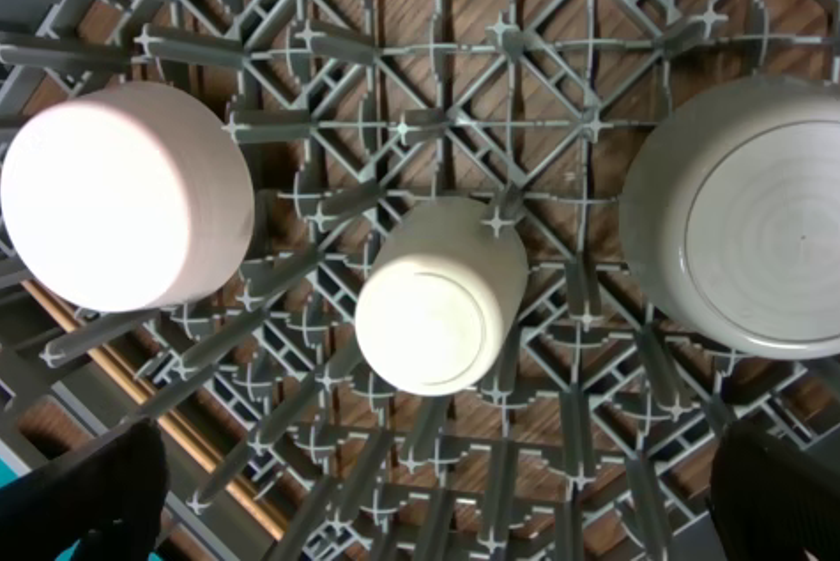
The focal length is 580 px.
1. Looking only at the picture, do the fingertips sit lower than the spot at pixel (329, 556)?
No.
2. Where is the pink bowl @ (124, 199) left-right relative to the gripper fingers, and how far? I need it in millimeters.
141 mm to the left.
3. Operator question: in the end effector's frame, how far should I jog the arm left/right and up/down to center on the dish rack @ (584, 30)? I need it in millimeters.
71 mm to the right; 48 mm up.
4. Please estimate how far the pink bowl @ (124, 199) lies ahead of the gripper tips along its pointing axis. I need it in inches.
6.6 in.
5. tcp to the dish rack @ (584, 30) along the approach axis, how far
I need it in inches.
9.0 in.
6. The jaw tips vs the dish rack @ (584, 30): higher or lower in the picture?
Lower.
